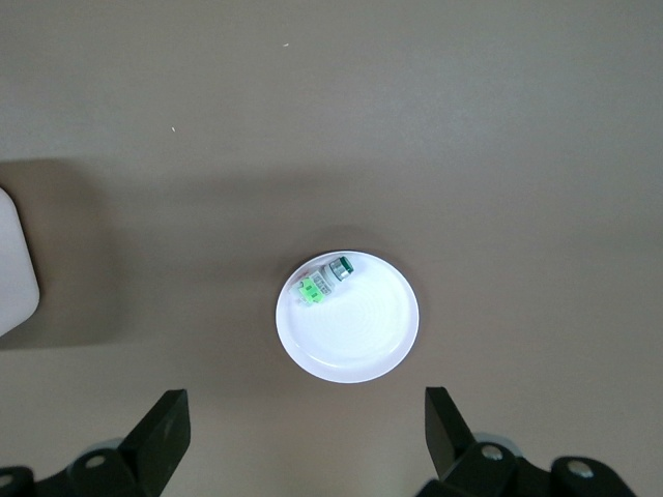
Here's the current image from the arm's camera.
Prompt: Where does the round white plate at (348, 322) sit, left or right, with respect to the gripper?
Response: Right, I think.

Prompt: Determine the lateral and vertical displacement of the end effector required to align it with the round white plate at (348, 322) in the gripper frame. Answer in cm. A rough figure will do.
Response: It's 3 cm to the right and 8 cm down.

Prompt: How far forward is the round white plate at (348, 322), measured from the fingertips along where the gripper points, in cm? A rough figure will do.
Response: 36 cm in the pointing direction.

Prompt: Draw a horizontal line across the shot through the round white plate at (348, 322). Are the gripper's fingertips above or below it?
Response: In the shot, the gripper's fingertips are below the round white plate at (348, 322).

